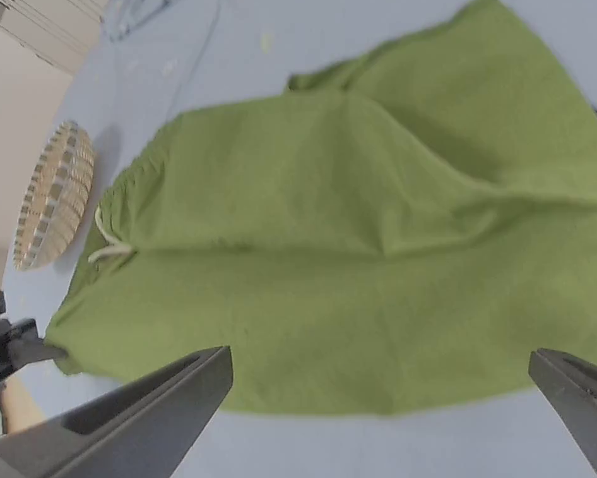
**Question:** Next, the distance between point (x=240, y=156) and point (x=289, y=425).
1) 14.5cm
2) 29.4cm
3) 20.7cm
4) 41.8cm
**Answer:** 3

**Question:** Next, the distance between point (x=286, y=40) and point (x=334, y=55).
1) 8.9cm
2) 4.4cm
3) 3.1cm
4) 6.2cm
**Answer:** 1

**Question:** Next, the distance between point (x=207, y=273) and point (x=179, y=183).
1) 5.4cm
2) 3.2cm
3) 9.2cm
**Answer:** 3

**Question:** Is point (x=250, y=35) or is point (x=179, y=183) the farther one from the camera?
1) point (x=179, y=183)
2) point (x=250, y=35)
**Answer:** 2

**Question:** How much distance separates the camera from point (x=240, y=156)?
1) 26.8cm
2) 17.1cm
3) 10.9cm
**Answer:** 1

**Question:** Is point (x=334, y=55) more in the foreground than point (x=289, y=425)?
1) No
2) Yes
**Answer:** 1

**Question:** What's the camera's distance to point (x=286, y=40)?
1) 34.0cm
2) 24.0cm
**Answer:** 1

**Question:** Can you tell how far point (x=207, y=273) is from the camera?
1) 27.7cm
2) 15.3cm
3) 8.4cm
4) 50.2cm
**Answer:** 1

